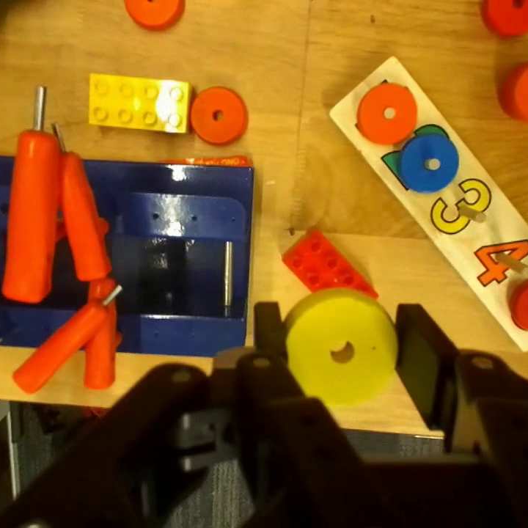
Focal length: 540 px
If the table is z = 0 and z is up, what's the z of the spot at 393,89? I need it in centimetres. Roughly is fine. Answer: It's 2 cm up.
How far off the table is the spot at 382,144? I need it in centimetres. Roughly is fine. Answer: Its height is 2 cm.
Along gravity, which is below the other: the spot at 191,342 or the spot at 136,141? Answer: It's the spot at 136,141.
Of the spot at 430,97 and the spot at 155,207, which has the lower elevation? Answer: It's the spot at 430,97.
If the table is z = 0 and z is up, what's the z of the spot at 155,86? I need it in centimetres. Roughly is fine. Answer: Its height is 2 cm.
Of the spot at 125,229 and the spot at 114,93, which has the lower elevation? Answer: It's the spot at 114,93.
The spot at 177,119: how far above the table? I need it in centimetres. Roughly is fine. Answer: Its height is 2 cm.
